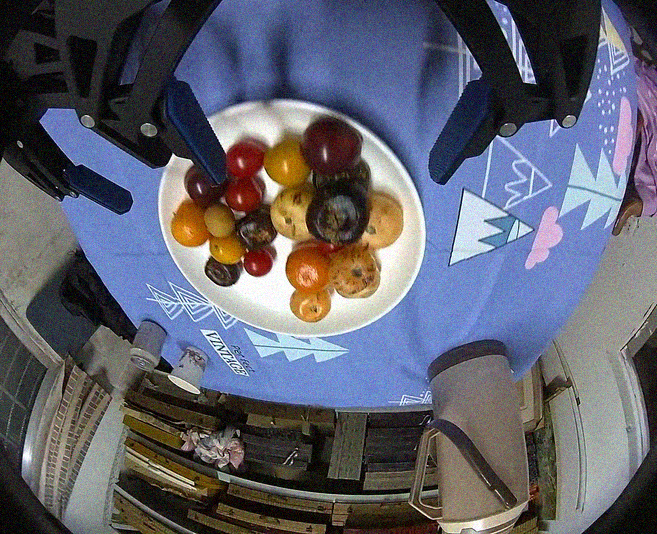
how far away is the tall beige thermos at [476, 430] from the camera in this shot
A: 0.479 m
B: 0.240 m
B: 0.240 m
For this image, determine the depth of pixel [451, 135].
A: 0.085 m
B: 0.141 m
A: 0.085 m
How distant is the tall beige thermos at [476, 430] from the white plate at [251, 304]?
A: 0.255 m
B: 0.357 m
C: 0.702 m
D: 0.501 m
B: 0.357 m
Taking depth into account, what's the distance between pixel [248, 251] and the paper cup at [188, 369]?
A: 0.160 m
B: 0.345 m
B: 0.345 m
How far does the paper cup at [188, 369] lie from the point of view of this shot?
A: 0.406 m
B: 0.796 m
A: 0.406 m
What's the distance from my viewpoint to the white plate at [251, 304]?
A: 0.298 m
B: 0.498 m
A: 0.298 m
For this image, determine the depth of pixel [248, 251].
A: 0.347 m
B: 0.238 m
B: 0.238 m
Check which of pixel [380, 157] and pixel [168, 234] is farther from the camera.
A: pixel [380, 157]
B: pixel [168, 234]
B: pixel [168, 234]
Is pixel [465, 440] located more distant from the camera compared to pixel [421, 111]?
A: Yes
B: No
A: Yes
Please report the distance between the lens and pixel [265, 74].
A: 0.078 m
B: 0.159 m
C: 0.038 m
B: 0.159 m
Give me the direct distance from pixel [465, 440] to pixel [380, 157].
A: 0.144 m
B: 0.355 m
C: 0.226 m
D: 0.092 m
B: 0.355 m
